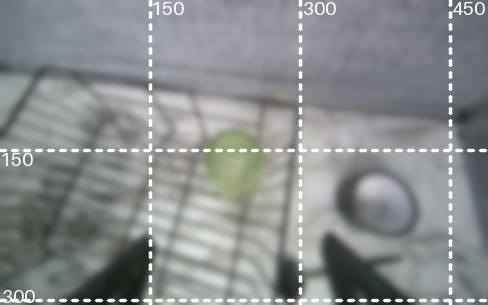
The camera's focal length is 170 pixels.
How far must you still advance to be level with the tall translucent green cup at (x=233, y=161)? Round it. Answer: 9 cm
